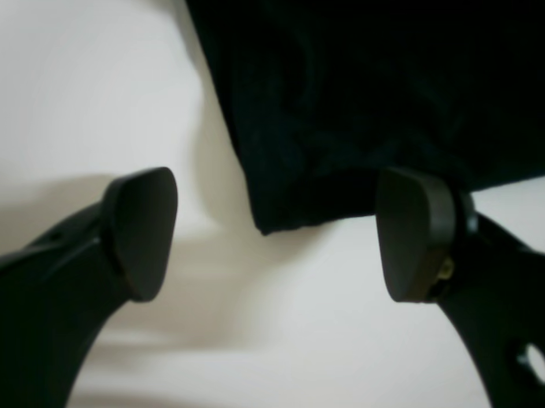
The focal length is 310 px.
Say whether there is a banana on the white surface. No, there is no banana on the white surface.
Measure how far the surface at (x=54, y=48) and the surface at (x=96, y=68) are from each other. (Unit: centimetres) 2.3
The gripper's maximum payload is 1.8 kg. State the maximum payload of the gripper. The gripper's maximum payload is 1.8 kg.
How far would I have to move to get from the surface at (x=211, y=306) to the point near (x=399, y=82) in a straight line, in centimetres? 13.1
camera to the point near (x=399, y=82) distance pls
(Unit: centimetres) 12.0
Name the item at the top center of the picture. It is a piece of black cloth.
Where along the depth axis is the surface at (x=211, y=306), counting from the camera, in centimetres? 15.7
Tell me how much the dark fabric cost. I can't tell what the fabric cost from the photo.
